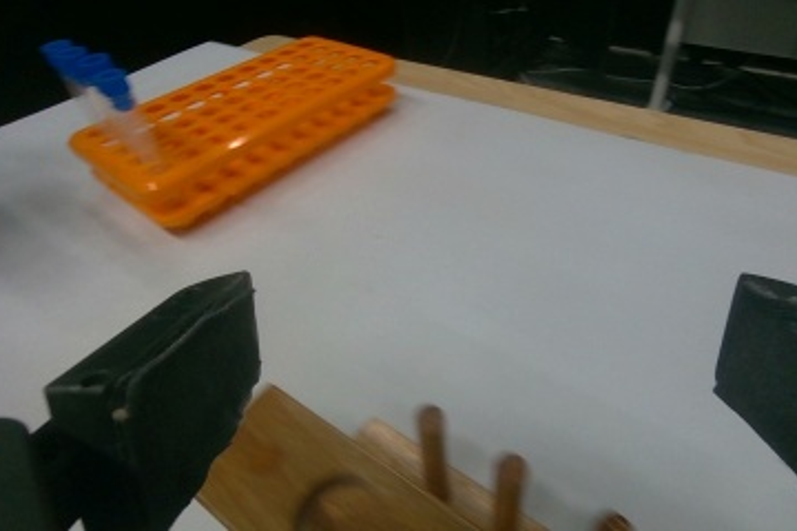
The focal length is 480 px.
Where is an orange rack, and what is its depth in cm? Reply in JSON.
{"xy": [240, 125], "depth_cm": 35.7}
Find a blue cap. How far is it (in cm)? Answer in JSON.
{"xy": [111, 82], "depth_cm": 26.9}
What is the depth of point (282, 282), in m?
0.301
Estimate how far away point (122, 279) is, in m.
0.311
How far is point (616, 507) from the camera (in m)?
0.195
